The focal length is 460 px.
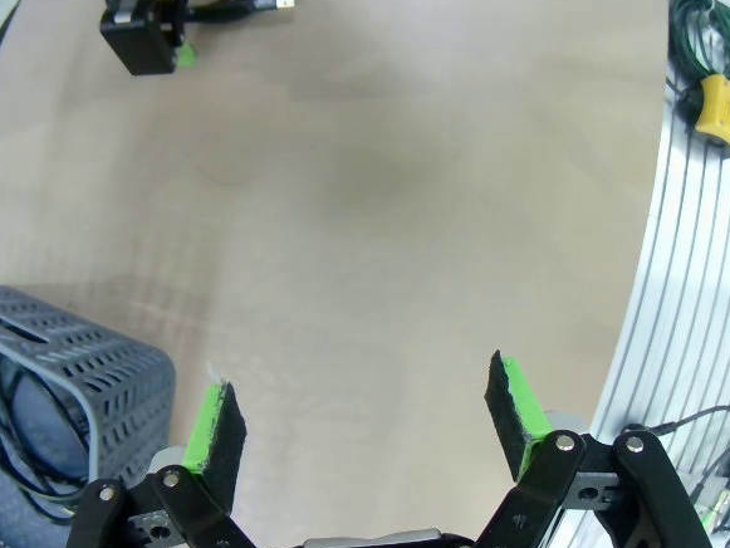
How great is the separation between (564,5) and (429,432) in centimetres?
34.7

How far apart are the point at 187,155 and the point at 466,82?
0.675 feet

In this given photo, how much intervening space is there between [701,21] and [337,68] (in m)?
0.508

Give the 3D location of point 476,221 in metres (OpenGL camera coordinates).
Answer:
(0.076, 0.035, -0.303)

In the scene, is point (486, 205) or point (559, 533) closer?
point (486, 205)

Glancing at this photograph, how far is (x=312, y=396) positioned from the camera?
0.307 meters

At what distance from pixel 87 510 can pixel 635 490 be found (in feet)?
0.387

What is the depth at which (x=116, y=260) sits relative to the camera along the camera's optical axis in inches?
12.03

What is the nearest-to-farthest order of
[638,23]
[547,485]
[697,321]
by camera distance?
1. [547,485]
2. [638,23]
3. [697,321]

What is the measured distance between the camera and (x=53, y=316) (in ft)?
0.918

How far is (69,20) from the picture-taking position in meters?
0.298

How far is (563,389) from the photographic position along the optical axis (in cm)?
30.6

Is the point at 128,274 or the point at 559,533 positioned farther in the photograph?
the point at 559,533

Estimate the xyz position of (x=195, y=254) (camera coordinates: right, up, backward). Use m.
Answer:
(-0.119, 0.013, -0.305)

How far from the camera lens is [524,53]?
29.8 centimetres

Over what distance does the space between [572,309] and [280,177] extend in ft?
0.740

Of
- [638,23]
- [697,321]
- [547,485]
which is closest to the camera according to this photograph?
[547,485]

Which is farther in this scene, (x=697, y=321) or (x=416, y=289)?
(x=697, y=321)

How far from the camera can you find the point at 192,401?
30.8 centimetres

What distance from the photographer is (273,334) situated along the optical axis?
306 millimetres

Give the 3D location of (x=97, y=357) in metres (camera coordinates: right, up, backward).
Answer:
(-0.162, -0.051, -0.240)

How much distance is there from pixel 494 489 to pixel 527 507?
271 mm

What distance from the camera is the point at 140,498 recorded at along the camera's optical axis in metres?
0.088
